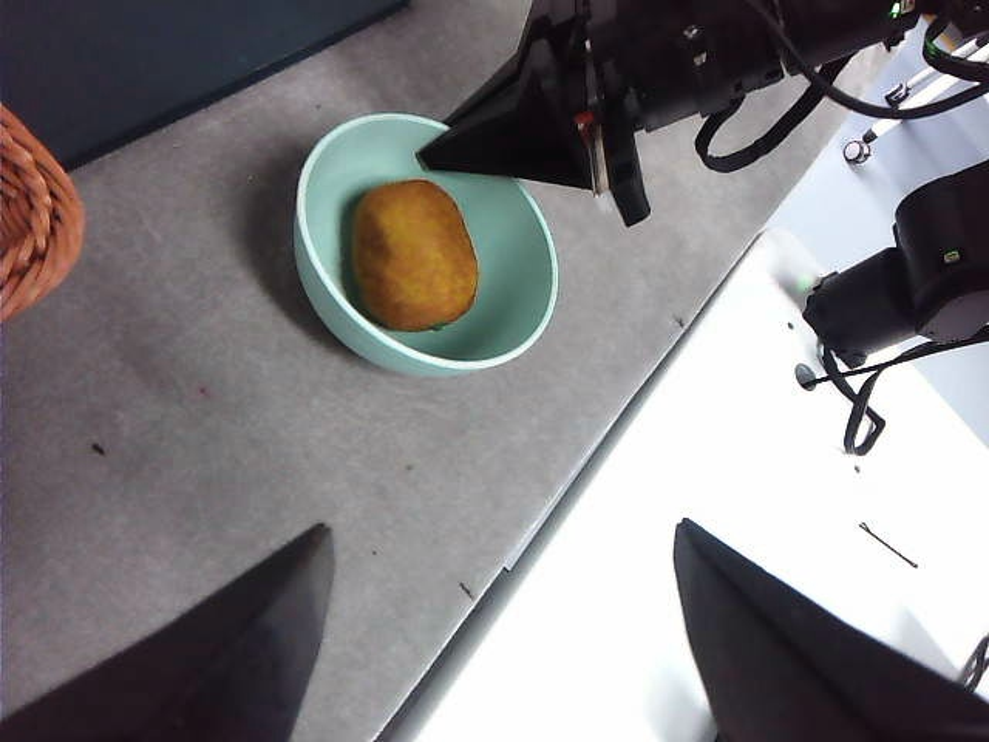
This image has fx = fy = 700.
(1) How far forward, along the gripper's axis, is the bowl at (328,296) from the tips of the jaws? Measure in mm.
Solution: 155 mm
(2) How long is a straight line from the fingertips to the yellowish fruit? Measure in mm.
Solution: 198 mm
(3) How far must the arm move sideways so the gripper is aligned with the bowl? Measure in mm.
Solution: left by 69 mm
